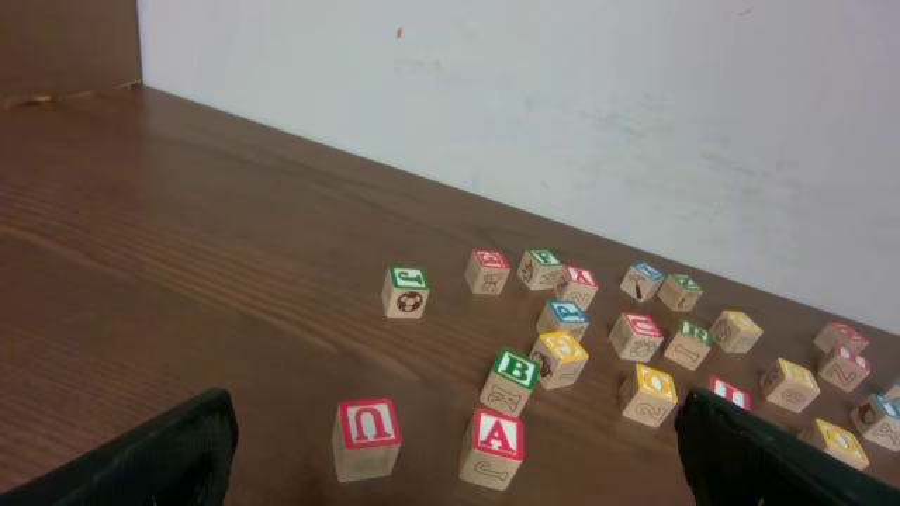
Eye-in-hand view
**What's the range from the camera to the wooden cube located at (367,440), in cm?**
Maybe 24.0 cm.

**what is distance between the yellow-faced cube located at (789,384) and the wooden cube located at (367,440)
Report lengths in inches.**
Around 14.8 in, point to point.

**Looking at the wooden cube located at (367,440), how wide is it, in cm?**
Around 3.7 cm, I'd say.

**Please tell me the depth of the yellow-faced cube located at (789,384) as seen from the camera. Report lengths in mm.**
I'd estimate 397 mm.

